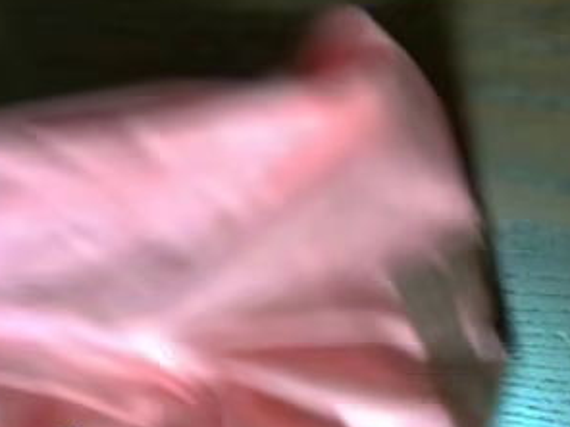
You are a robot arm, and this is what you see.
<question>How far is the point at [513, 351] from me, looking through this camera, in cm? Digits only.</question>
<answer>20.6</answer>
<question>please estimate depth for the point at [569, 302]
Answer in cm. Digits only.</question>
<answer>19.3</answer>
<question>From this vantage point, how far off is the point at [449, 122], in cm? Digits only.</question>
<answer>20.2</answer>
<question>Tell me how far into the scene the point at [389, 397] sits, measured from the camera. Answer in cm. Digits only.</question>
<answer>22.1</answer>
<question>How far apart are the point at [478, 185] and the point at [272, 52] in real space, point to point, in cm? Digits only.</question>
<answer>8.7</answer>
